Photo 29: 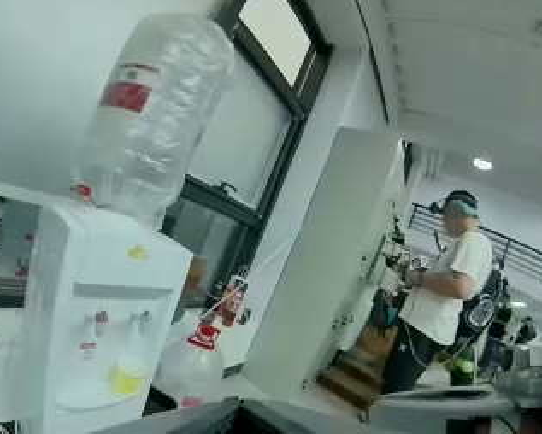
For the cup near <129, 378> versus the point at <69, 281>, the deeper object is the cup near <129, 378>.
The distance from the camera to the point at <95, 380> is 0.450 m.
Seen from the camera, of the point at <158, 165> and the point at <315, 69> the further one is the point at <315, 69>.
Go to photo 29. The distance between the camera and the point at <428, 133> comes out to 2.637 m.
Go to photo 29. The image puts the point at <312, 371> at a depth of 1.556 m.
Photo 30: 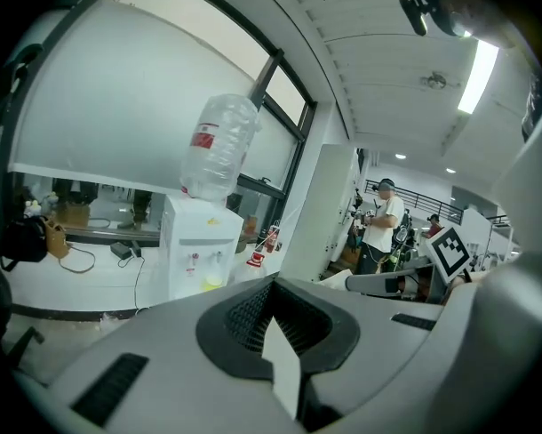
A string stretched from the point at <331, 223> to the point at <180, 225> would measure 1.413 m.
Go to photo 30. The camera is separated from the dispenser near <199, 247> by 0.519 m.
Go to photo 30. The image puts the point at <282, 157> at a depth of 1.570 m.
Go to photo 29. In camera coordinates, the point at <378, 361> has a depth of 2.214 m.
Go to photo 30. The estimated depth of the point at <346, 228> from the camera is 2.073 m.
